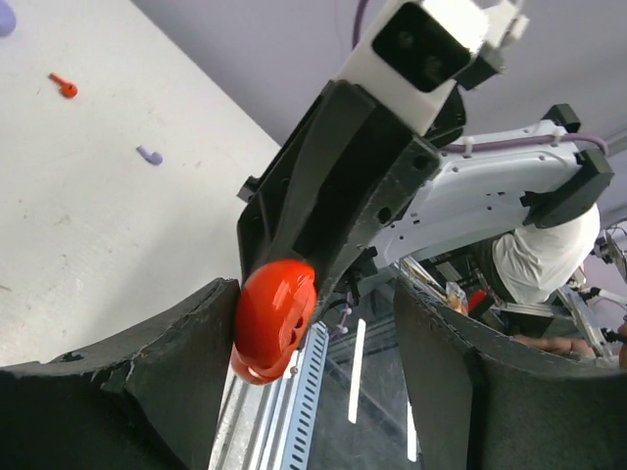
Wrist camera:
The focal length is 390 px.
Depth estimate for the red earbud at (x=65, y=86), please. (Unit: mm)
435
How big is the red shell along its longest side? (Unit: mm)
50
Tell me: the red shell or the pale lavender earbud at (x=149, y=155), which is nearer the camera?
red shell
